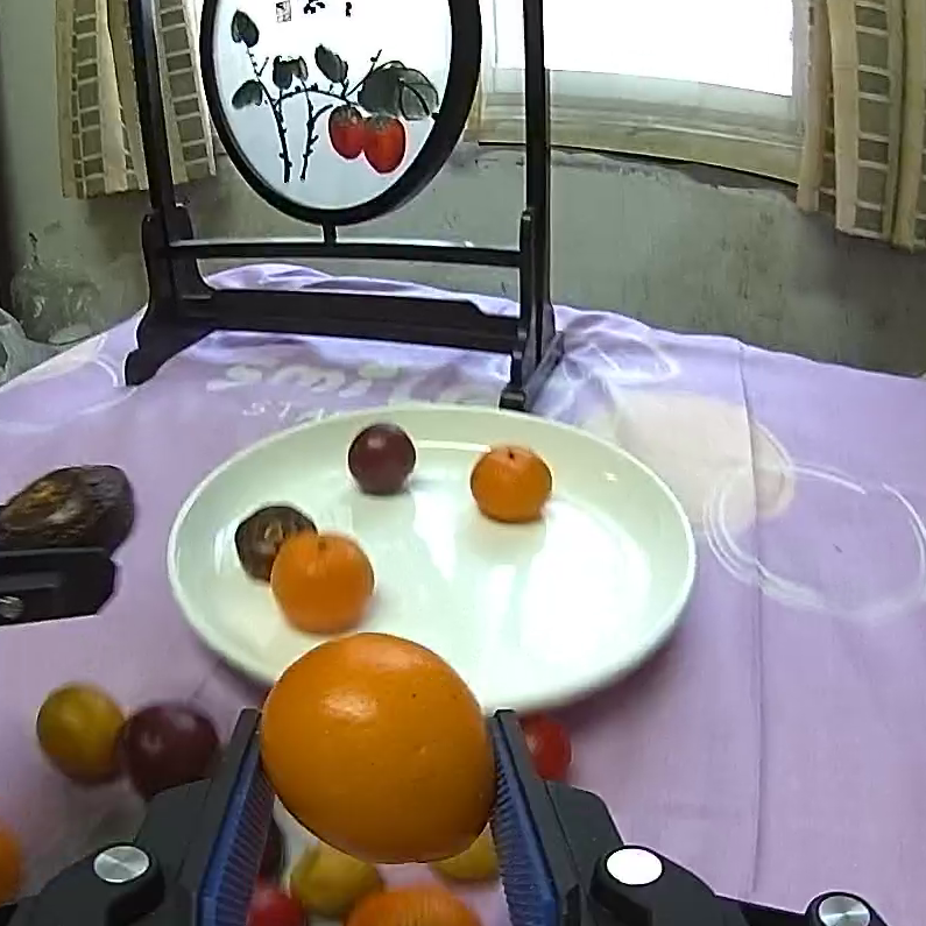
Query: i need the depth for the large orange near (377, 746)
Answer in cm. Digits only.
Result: 9.8
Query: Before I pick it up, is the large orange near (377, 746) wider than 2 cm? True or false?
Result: true
